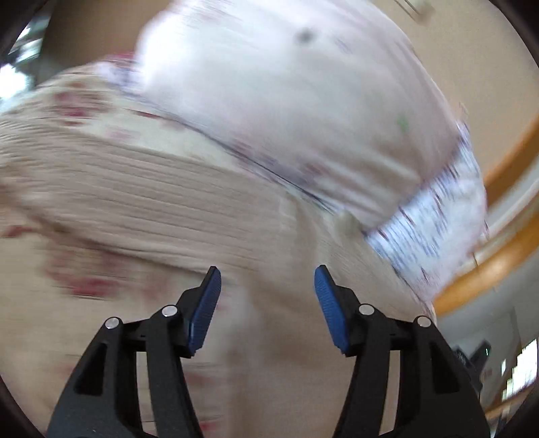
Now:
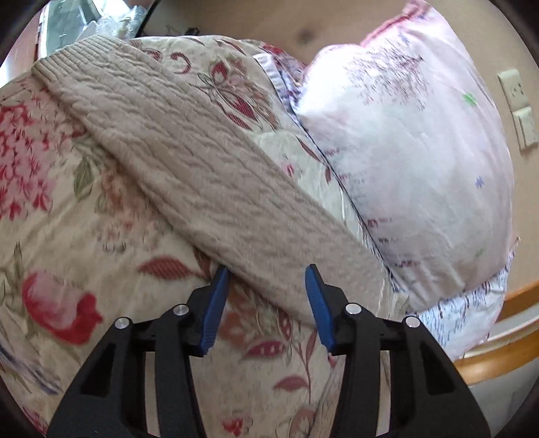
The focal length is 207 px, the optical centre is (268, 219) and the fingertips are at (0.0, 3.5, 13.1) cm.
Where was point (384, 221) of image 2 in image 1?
[248, 136]
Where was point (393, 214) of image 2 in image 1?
[249, 122]
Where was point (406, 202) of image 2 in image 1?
[251, 103]
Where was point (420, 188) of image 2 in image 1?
[260, 81]
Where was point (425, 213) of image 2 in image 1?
[284, 103]
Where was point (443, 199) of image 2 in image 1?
[296, 77]
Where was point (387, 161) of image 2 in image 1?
[212, 79]
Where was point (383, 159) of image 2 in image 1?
[207, 82]
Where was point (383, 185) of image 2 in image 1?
[216, 102]
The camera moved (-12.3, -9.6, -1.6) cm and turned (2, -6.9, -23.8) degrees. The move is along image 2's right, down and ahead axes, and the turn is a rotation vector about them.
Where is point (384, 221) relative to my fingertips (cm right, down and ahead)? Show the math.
In image 1: (248, 136)
Lens distortion: too large to triangulate
Depth by eye ~ 26.8 cm
Right of the camera ~ 16.9 cm
Down from the camera ~ 0.4 cm
Offset = (right, down, depth) - fingertips = (16.9, 0.4, 26.8) - (0.0, 3.5, 13.1) = (16.9, -3.1, 13.7) cm
If I closed now, would that point be between the fingertips? no
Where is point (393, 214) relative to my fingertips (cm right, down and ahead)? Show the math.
In image 1: (249, 122)
Lens distortion: too large to triangulate
Depth by eye ~ 25.3 cm
Right of the camera ~ 17.5 cm
Down from the camera ~ -0.7 cm
Offset = (right, down, depth) - fingertips = (17.5, -0.7, 25.3) - (0.0, 3.5, 13.1) = (17.5, -4.2, 12.2) cm
If I closed now, would that point be between the fingertips? no
